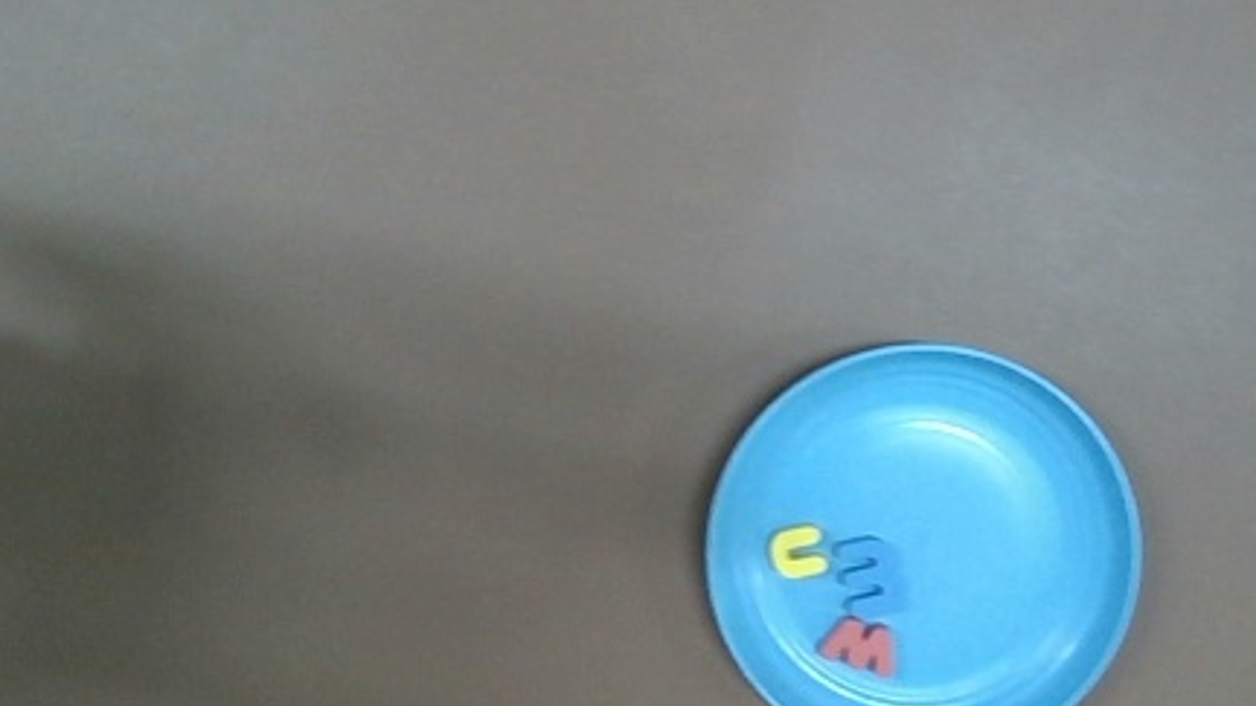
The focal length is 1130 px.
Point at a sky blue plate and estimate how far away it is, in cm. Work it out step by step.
Pixel: (923, 527)
Opposite edges: (707, 553), (1141, 553)
Size in pixels = 1141 - 707 = 434 px
True size ≈ 19.8 cm
Depth = focal length × true size / size in pixels = 1130 × 19.8 / 434 = 51.6 cm
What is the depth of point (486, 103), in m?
0.525
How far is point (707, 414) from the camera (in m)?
0.535
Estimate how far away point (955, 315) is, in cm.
52.8
